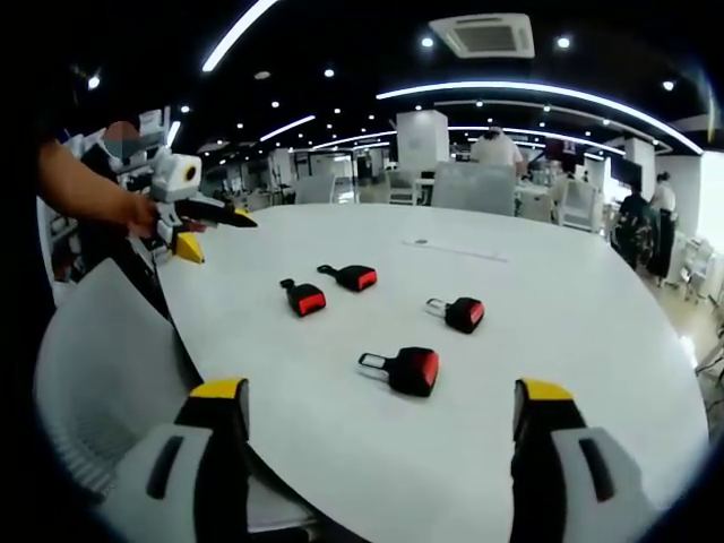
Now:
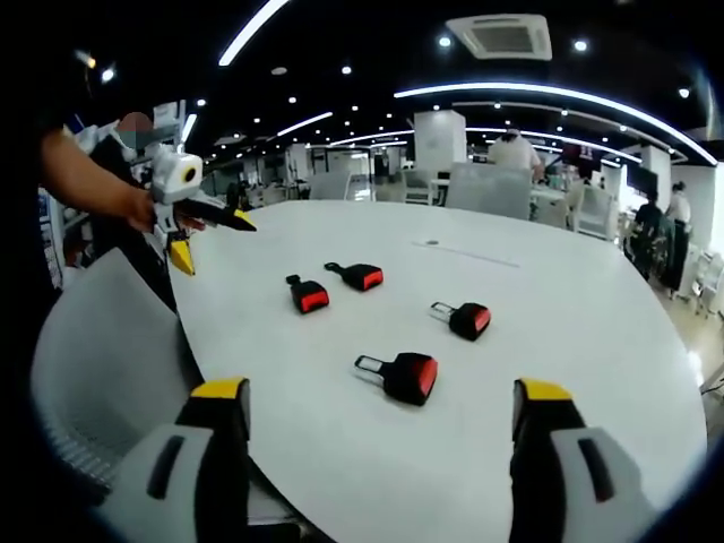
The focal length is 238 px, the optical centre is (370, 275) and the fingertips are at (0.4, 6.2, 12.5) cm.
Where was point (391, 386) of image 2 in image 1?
[396, 381]
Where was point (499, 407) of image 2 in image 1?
[498, 396]
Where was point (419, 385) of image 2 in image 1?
[423, 377]
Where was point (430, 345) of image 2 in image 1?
[428, 339]
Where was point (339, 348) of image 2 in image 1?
[340, 348]
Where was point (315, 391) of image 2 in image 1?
[320, 391]
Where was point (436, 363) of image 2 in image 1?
[437, 356]
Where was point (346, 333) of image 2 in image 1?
[345, 332]
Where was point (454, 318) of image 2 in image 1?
[449, 313]
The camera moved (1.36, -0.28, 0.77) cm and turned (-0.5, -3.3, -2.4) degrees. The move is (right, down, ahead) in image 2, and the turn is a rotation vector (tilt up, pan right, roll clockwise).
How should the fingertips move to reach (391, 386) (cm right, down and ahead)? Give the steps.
In image 1: (396, 381)
Lens distortion: small
With the camera's turn undone = (396, 381) rotated by (0.5, 3.3, 2.4) degrees = (405, 381)
Parallax in x = 405 - 391 = 14 px
Pixels from centre = 405 - 370 = 35 px
Depth = (focal length * move right - pixels from centre * move ahead) / parallax = (238 * 1.36 - 35 * 0.77) / 14 = (323.68 - 26.95) / 14 = 296.73 / 14 = 21.2 cm
Right of the camera ≈ 2.0 cm
Down from the camera ≈ 10.7 cm
From the fingertips = (right, down, depth) - fingertips = (2.0, 10.7, 21.2) - (0.4, 6.2, 12.5) = (1.6, 4.5, 8.7) cm
Would the fingertips close on that exact spot? no
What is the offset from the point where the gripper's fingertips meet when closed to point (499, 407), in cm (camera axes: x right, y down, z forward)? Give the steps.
In image 1: (498, 396)
Lens distortion: too large to triangulate
Estimated depth ≈ 18.4 cm
Right of the camera ≈ 12.7 cm
Down from the camera ≈ 13.1 cm
From the fingertips = (right, down, depth) - fingertips = (12.7, 13.1, 18.4) - (0.4, 6.2, 12.5) = (12.3, 6.9, 5.9) cm
Would the fingertips close on that exact spot? no
